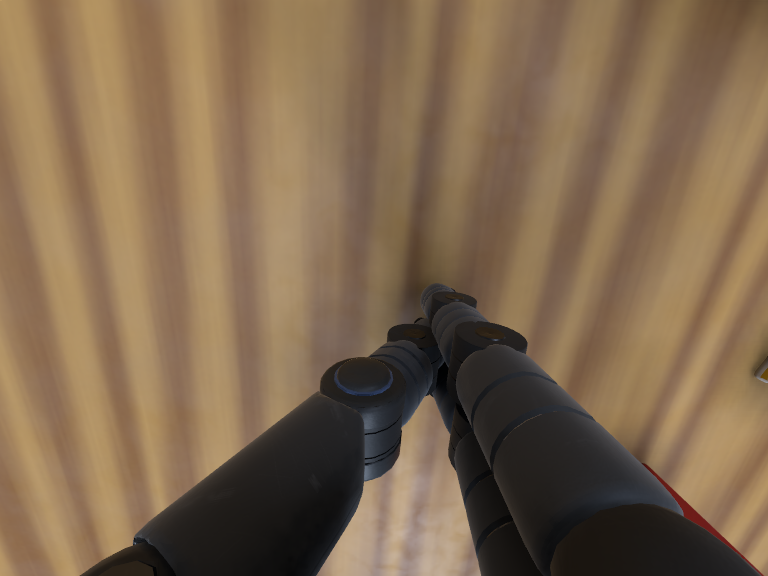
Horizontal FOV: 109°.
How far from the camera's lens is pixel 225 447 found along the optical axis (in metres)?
0.21

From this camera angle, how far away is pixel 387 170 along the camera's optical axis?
0.527ft

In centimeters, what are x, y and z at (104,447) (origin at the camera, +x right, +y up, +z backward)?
(-21.4, -12.2, -21.1)

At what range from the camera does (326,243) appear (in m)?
0.17

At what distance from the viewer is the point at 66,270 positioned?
173 mm

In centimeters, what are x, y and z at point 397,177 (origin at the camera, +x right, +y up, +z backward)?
(0.8, 6.5, -16.2)

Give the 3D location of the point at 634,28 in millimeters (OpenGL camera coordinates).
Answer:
(131, 136, -144)

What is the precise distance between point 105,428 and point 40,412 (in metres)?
0.04

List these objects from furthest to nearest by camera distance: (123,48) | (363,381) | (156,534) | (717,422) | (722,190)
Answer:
(717,422)
(722,190)
(123,48)
(363,381)
(156,534)

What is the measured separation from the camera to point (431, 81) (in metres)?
0.15

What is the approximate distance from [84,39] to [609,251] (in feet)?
1.04

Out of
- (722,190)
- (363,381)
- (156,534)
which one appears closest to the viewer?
(156,534)

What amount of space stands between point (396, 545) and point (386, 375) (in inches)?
10.28

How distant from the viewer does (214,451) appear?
0.21m

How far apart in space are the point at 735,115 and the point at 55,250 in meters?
0.41

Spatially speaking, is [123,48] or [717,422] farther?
[717,422]

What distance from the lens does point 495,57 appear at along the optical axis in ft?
0.48

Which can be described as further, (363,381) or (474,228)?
(474,228)

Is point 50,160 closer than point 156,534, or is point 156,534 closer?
point 156,534

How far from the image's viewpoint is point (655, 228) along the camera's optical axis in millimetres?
173

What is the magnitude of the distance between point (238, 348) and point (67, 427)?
15.0 cm

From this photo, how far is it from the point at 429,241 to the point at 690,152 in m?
0.16

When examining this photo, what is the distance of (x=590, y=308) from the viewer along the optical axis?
0.613 feet
